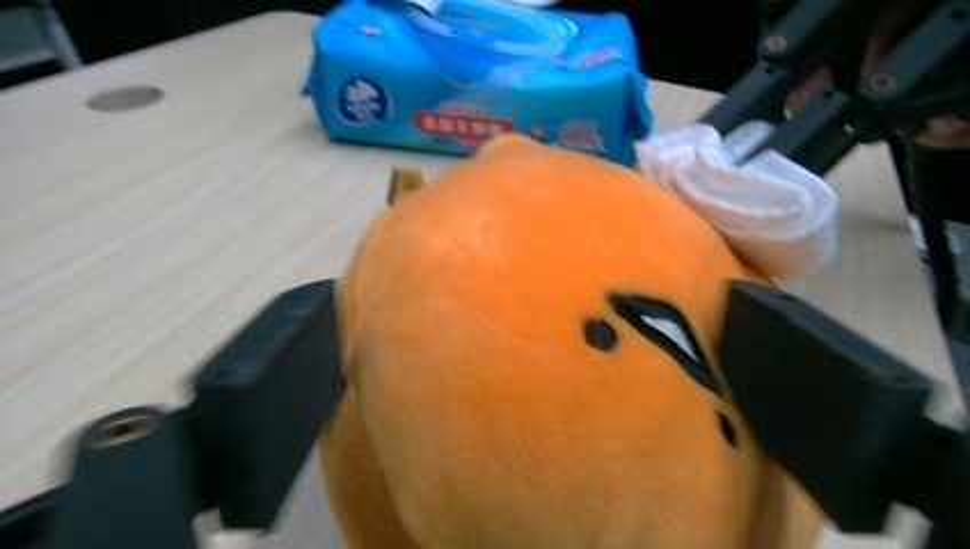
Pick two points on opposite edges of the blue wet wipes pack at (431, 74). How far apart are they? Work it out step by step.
Real span ~ 19.6 cm
Edges: (313, 68), (646, 86)
Span in pixels = sqrt((646 - 313)**2 + (86 - 68)**2) = 333 px
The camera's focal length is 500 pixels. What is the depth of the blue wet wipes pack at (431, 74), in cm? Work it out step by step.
Depth = focal length * real span / span in pixels = 500 * 19.6 / 333 = 29.4 cm
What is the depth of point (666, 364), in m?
0.08
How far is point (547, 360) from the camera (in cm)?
7.8
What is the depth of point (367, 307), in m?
0.09
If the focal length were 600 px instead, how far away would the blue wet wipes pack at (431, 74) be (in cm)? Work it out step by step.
Depth = focal length * real span / span in pixels = 600 * 19.6 / 333 = 35.3 cm
